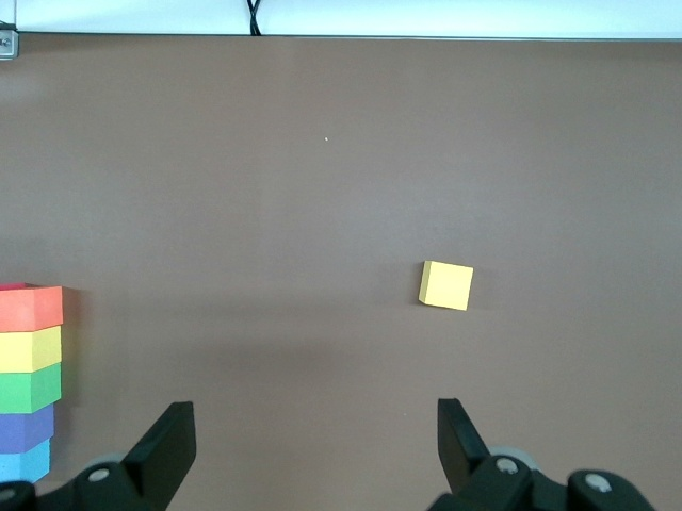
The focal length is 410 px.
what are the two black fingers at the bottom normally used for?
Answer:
they're used for gripping and picking things up.
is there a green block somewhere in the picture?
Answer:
yes, at the left side
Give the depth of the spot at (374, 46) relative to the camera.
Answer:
64.5 cm.
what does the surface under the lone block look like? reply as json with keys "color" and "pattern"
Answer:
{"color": "grayish brown", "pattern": "plain"}
